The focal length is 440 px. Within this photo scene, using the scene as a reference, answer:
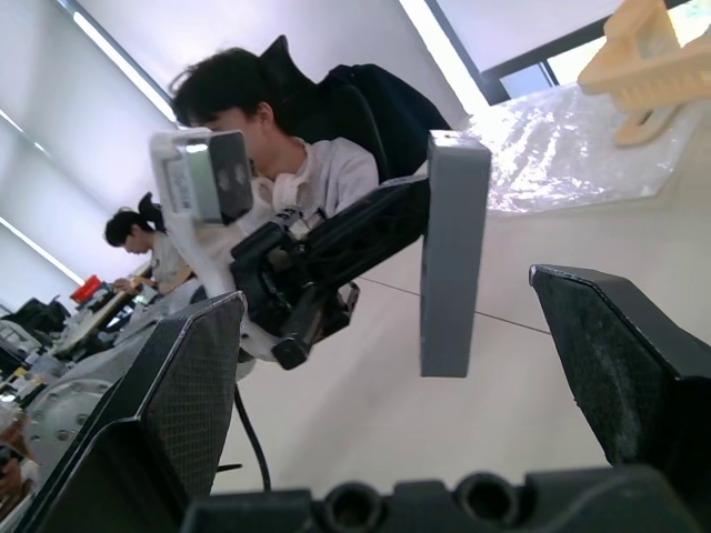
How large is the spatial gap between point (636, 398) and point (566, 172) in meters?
0.438

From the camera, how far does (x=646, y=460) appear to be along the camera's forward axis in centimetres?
6.4

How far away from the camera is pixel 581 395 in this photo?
0.082m

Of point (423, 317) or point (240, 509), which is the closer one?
point (240, 509)

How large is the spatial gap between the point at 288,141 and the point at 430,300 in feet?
2.872

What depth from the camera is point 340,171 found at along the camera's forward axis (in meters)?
0.955

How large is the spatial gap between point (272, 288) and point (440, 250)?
0.091m

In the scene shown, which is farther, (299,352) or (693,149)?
(693,149)

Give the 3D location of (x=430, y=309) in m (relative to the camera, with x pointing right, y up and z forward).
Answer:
(0.025, -0.014, 0.144)

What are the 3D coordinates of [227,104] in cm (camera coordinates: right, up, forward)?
(-26.2, 33.4, 88.3)

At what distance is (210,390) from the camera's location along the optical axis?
0.080m

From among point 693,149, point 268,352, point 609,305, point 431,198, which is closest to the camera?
point 609,305

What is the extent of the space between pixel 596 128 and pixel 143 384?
0.536m

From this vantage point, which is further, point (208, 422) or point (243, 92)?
point (243, 92)

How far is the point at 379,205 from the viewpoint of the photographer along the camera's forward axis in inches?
7.37

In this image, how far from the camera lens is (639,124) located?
1.380 ft

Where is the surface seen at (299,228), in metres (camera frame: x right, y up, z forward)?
(-0.026, 0.018, 0.205)

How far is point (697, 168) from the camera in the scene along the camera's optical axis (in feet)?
1.140

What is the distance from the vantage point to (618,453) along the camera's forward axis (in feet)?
0.232

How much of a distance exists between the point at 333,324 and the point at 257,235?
0.056 m

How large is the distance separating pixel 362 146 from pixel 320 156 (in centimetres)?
10.5

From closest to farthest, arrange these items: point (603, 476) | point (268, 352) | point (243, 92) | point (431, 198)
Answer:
point (603, 476)
point (431, 198)
point (268, 352)
point (243, 92)

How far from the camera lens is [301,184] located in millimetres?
939
